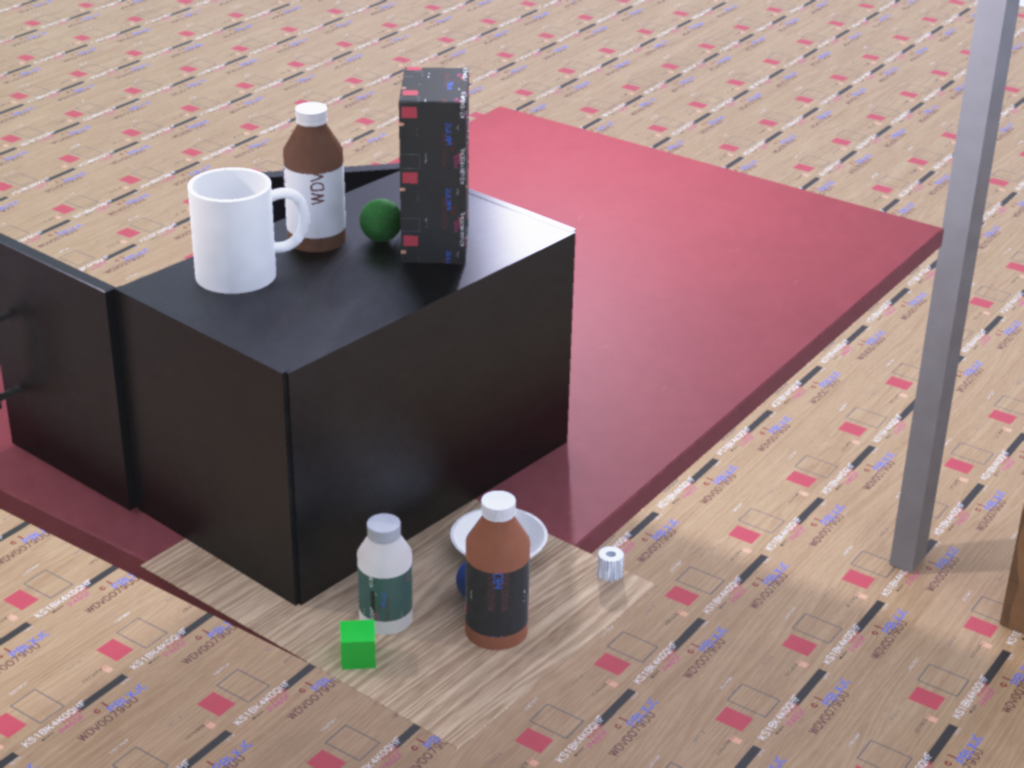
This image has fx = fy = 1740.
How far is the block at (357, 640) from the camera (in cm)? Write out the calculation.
True size ≈ 4.3 cm
Edge pixels: (357, 620), (358, 668)
Size in pixels = √((358 - 357)² + (668 - 620)²) = 48 px
Distance = focal length × true size / size in pixels = 1740 × 4.3 / 48 = 155.9 cm
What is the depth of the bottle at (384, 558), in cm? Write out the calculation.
True size ≈ 11.5 cm
Edge pixels: (383, 514), (386, 634)
Size in pixels = √((386 - 383)² + (634 - 514)²) = 120 px
Distance = focal length × true size / size in pixels = 1740 × 11.5 / 120 = 166.8 cm
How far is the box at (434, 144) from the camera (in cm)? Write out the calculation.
True size ≈ 18.6 cm
Edge pixels: (434, 68), (434, 262)
Size in pixels = 262 - 68 = 194 px
Distance = focal length × true size / size in pixels = 1740 × 18.6 / 194 = 166.8 cm
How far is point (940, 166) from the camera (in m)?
4.604
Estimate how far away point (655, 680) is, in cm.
278.3
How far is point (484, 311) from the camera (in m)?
1.692
